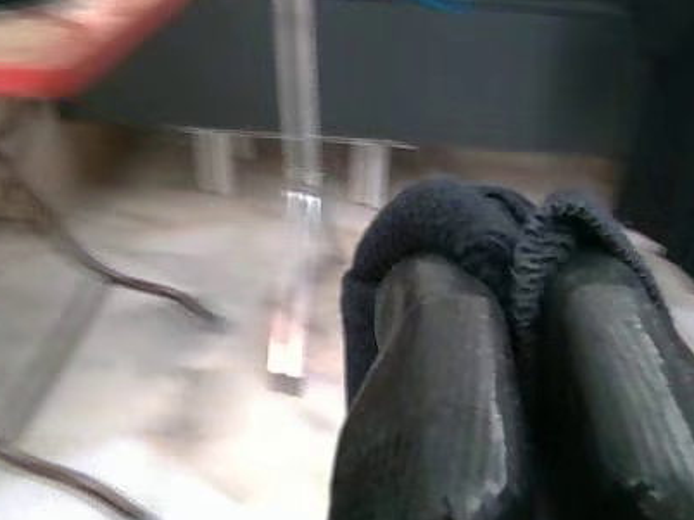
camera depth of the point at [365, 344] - 11 centimetres.
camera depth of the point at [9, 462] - 95 centimetres.
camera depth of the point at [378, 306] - 9 centimetres.
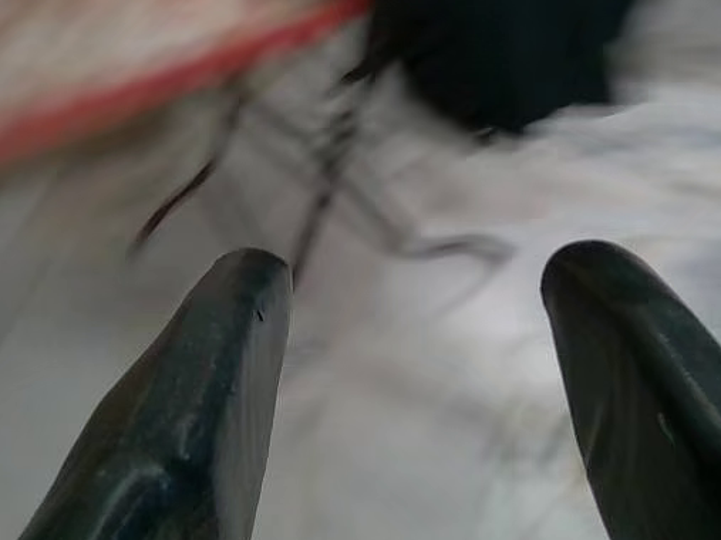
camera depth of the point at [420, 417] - 96 centimetres.
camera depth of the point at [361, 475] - 91 centimetres.
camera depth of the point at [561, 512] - 85 centimetres.
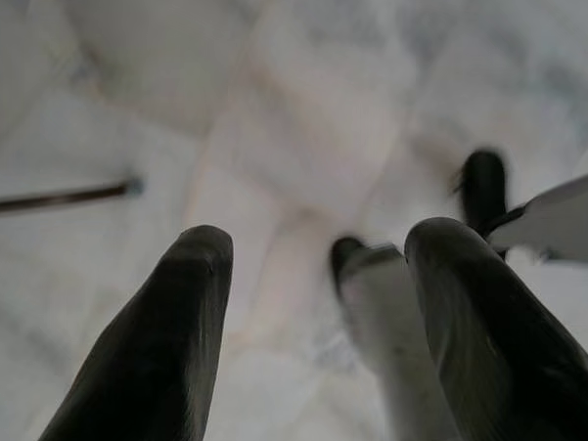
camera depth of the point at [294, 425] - 73 centimetres.
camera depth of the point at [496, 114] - 62 centimetres.
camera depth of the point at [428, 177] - 64 centimetres.
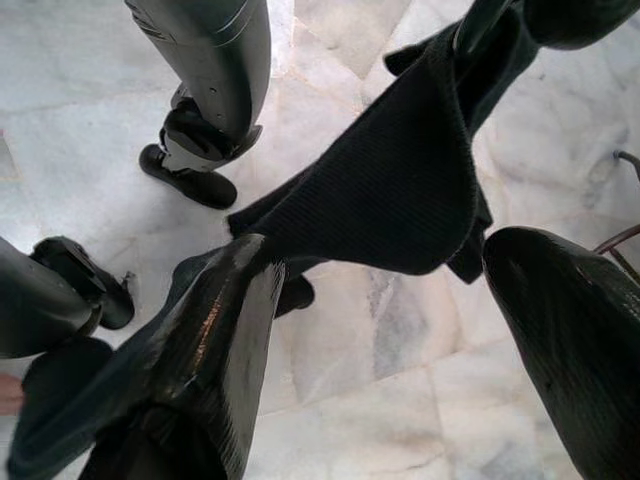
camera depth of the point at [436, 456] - 90 centimetres.
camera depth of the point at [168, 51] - 32 centimetres.
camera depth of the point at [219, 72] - 33 centimetres.
